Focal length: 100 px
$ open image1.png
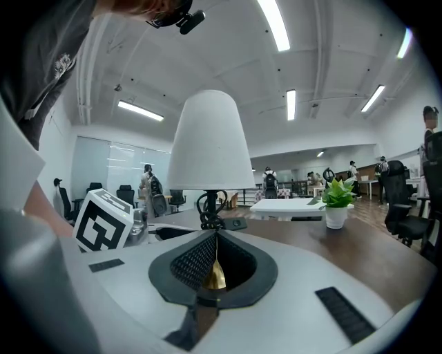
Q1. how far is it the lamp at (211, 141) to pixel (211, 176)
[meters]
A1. 0.05m or so.

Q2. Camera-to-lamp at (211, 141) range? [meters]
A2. I'd say 0.13m.

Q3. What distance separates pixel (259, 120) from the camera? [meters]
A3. Roughly 3.74m.

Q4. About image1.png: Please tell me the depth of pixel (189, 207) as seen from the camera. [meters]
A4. The camera is 4.23m from pixel (189, 207).

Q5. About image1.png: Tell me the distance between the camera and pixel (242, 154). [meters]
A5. 0.15m or so.

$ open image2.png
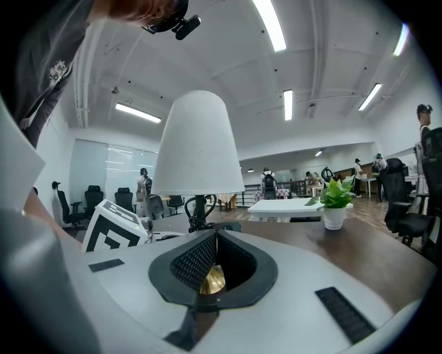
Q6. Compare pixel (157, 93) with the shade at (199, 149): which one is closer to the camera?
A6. The nearer one is the shade at (199, 149).

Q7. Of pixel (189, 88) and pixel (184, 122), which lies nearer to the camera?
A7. Pixel (184, 122) is the nearer one.

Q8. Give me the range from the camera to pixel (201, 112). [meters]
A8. Its depth is about 0.14m.

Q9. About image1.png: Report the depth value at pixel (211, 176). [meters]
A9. It's 0.12m away.

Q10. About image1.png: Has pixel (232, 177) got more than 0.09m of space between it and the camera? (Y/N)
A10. Y

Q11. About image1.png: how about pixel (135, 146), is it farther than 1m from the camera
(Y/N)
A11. Y

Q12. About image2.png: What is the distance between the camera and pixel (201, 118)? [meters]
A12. Pixel (201, 118) sits about 0.14m away.

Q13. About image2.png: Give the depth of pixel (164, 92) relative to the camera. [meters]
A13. 2.26m or so.

